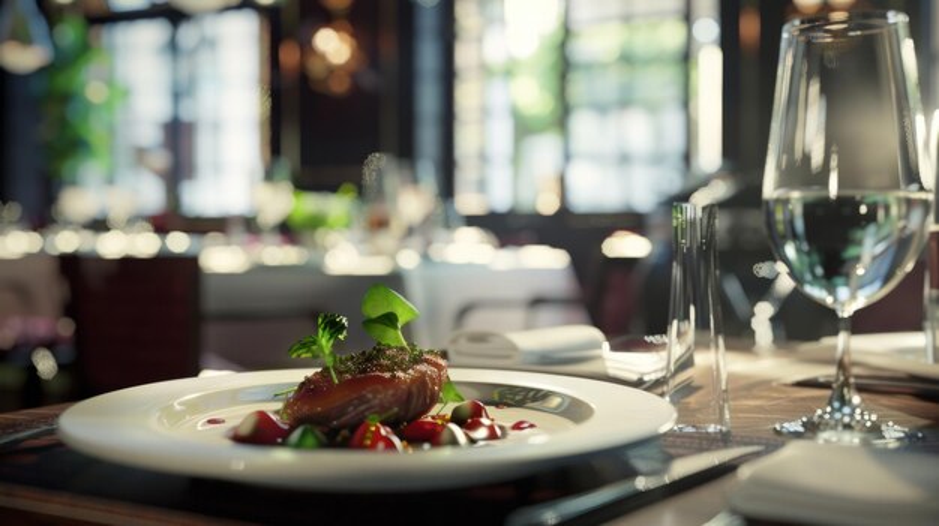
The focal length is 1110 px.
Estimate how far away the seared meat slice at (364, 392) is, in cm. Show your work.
Edge pixels: (292, 391), (447, 381)
Physical size ≈ 10.2 cm
Size in pixels = sqrt((447 - 292)^2 + (391 - 381)^2) = 155 px
Depth = focal length * physical size / size in pixels = 1110 * 10.2 / 155 = 73.0 cm
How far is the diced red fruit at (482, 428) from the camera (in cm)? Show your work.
Edge pixels: (463, 431), (501, 427)
Physical size ≈ 2.5 cm
Size in pixels = sqrt((501 - 463)^2 + (431 - 427)^2) = 38 px
Depth = focal length * physical size / size in pixels = 1110 * 2.5 / 38 = 73.0 cm
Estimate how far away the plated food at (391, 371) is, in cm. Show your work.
Edge pixels: (236, 424), (506, 434)
Physical size ≈ 17.8 cm
Size in pixels = sqrt((506 - 236)^2 + (434 - 424)^2) = 270 px
Depth = focal length * physical size / size in pixels = 1110 * 17.8 / 270 = 73.2 cm
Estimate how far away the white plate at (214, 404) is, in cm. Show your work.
Edge pixels: (57, 427), (672, 427)
Physical size ≈ 33.6 cm
Size in pixels = 672 - 57 = 615 px
Depth = focal length * physical size / size in pixels = 1110 * 33.6 / 615 = 60.6 cm
